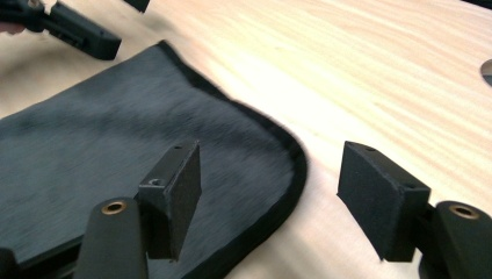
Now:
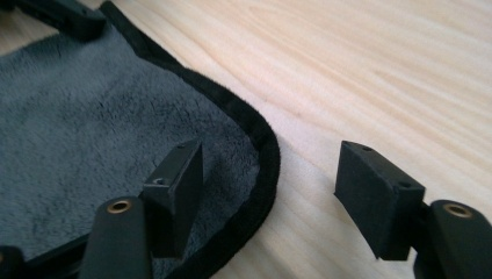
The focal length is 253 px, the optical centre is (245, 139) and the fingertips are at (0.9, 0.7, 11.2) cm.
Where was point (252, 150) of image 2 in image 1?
[289, 160]
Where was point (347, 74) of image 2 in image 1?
[353, 104]
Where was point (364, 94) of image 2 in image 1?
[367, 120]
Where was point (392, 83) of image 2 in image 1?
[388, 112]
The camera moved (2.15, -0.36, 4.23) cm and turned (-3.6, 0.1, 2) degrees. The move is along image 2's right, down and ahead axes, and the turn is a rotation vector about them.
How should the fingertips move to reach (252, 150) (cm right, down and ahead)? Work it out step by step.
In image 1: (289, 160)
Lens distortion: small
Without the rotation = (289, 160) rotated by (3.6, -0.1, -2) degrees = (289, 143)
Shift in x = 289 - 252 = 37 px
Pixels from centre = 289 - 245 = 44 px
Depth = (focal length · move right - pixels from centre · move ahead) / shift = (253 · 2.15 - 44 · 4.23) / 37 = (543.95 - 186.12) / 37 = 357.83 / 37 = 9.7 cm
Right of the camera = (x - centre x) · depth / focal length = (252 - 245) · 9.7 / 253 = 0.3 cm
Down from the camera = (y - centre y) · depth / focal length = (150 - 139) · 9.7 / 253 = 0.4 cm
Offset = (right, down, depth) - fingertips = (0.3, 0.4, 9.7) - (0.9, 0.7, 11.2) = (-0.6, -0.3, -1.5) cm
Would the fingertips close on that exact spot? yes
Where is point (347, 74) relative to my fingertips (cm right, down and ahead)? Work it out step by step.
In image 1: (353, 104)
Lens distortion: small
Without the rotation = (353, 104) rotated by (3.6, -0.1, -2) degrees = (352, 84)
Shift in y = 84 - 74 = 10 px
Pixels from centre = 84 - 139 = -55 px
Depth = (focal length · move down - pixels from centre · move ahead) / shift = (253 · (-0.36) - (-55) · 4.23) / 10 = (-91.08 - (-232.65)) / 10 = 141.57 / 10 = 14.2 cm
Right of the camera = (x - centre x) · depth / focal length = (347 - 245) · 14.2 / 253 = 5.7 cm
Down from the camera = (y - centre y) · depth / focal length = (74 - 139) · 14.2 / 253 = -3.6 cm
Offset = (right, down, depth) - fingertips = (5.7, -3.6, 14.2) - (0.9, 0.7, 11.2) = (4.8, -4.3, 3.0) cm
Would the fingertips close on that exact spot? no
